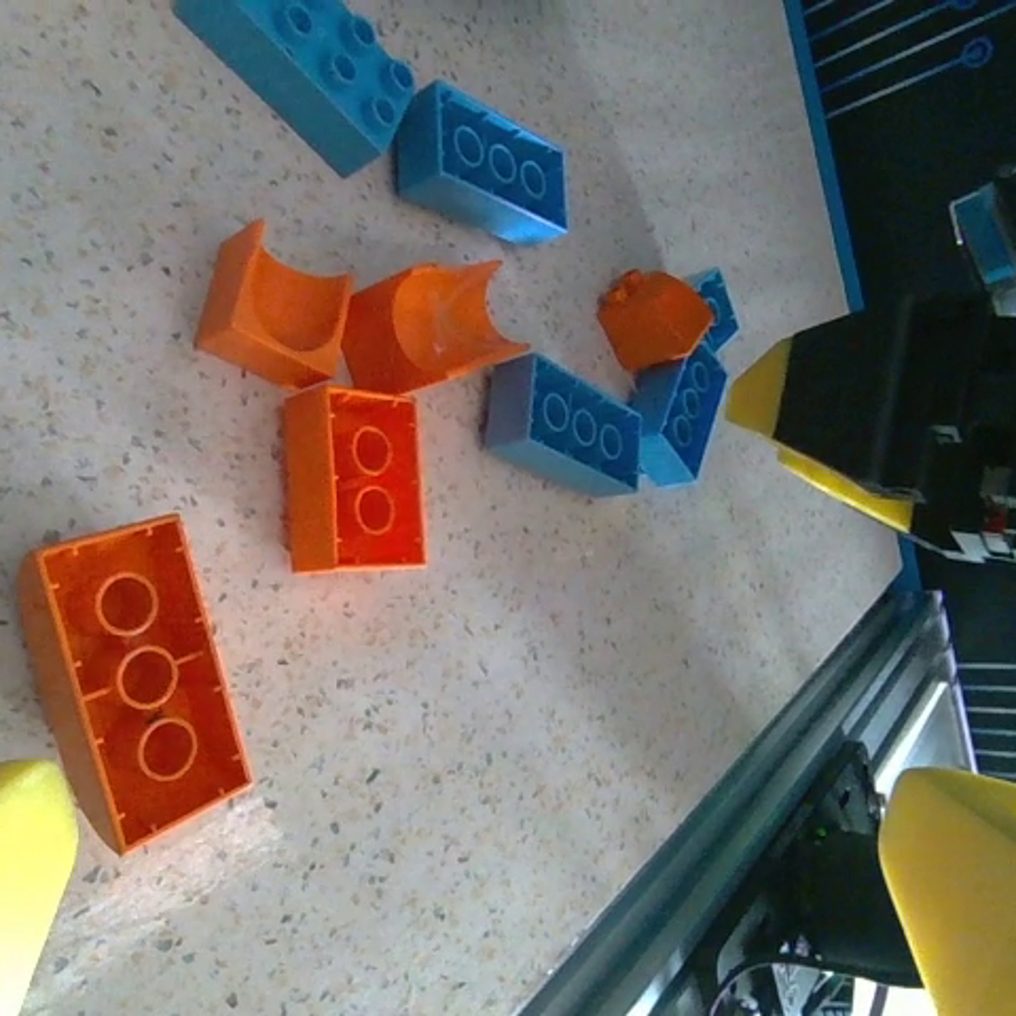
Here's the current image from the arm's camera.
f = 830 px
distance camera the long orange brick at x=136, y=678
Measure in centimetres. 17.3 centimetres
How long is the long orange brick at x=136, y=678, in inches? 2.5 inches
